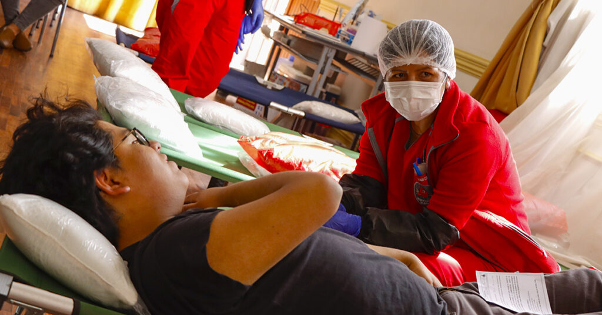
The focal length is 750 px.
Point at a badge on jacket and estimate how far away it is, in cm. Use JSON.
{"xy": [421, 183], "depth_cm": 211.4}
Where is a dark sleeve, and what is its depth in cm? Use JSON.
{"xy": [393, 221], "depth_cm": 207.0}
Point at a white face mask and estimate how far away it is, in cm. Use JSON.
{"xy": [414, 97], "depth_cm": 210.1}
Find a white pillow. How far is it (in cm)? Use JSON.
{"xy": [146, 114], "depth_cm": 222.9}
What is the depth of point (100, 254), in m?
1.528
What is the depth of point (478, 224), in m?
2.106
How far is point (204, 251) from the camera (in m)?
1.470
